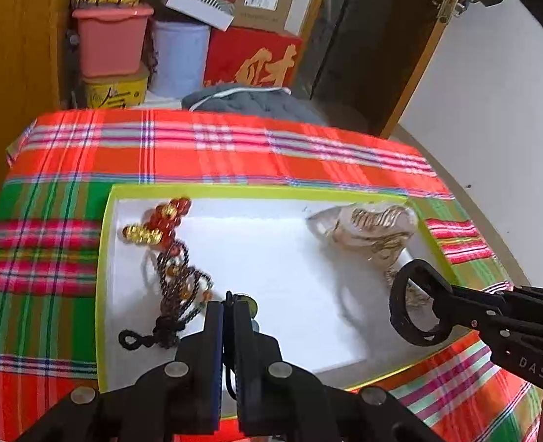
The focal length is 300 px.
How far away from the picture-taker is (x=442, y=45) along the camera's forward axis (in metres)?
1.44

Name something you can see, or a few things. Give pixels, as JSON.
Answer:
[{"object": "beaded bracelets", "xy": [180, 280]}]

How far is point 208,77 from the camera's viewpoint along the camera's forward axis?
975 mm

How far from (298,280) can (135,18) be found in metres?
0.78

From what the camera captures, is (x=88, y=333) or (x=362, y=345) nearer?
(x=88, y=333)

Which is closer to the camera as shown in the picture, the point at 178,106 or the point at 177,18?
the point at 177,18

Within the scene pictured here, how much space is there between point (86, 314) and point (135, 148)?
0.17 meters

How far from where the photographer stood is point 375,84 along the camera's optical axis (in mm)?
1826

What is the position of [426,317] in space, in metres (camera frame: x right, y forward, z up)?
(0.142, 0.235, -0.084)

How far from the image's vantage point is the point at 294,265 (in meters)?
0.23

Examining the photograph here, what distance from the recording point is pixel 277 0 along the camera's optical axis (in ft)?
2.89

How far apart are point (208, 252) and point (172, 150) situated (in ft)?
0.41

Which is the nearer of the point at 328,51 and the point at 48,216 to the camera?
the point at 48,216

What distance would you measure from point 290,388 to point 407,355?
0.596ft

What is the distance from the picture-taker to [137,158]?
0.26 m

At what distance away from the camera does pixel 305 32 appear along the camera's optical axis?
118.3 centimetres

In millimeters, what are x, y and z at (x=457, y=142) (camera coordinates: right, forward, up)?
(1164, 1570, 482)

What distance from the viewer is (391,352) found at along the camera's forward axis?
0.657 ft
